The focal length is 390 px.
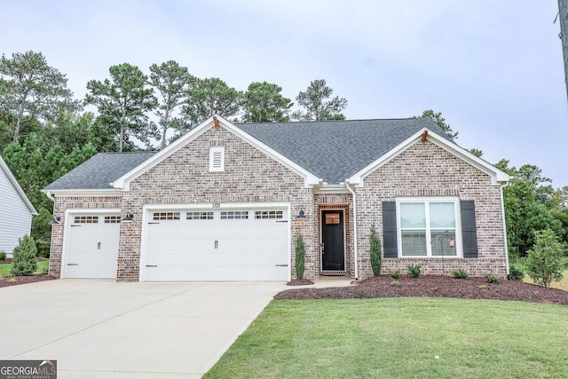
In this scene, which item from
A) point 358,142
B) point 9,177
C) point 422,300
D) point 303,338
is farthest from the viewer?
point 9,177

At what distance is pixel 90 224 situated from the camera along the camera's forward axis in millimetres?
13703

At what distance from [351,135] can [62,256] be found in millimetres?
11843

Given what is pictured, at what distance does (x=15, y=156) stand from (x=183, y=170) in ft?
63.4

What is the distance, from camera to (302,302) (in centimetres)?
795

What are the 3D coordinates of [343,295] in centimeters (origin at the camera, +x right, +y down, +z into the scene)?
(130, 232, 855)

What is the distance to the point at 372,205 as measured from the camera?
1182 centimetres

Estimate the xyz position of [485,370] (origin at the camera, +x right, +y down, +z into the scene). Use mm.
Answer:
(2043, 1832, 3932)

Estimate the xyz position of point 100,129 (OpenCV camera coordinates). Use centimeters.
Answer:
(-1687, -556, 3578)

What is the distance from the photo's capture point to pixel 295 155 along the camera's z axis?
14.8m

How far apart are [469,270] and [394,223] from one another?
2472 mm

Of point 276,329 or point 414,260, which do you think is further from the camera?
point 414,260

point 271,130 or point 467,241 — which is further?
point 271,130

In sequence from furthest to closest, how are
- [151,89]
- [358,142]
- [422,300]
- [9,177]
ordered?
1. [151,89]
2. [9,177]
3. [358,142]
4. [422,300]

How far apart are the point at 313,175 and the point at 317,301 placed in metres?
5.05

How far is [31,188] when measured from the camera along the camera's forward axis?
25.9 meters

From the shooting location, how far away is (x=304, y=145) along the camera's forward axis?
15805 mm

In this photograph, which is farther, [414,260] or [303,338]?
[414,260]

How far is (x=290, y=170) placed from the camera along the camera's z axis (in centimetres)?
1236

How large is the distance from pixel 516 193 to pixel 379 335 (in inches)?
947

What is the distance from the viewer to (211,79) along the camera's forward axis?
38188 mm

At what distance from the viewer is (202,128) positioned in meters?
12.8

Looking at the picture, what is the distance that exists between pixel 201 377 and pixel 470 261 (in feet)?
31.5
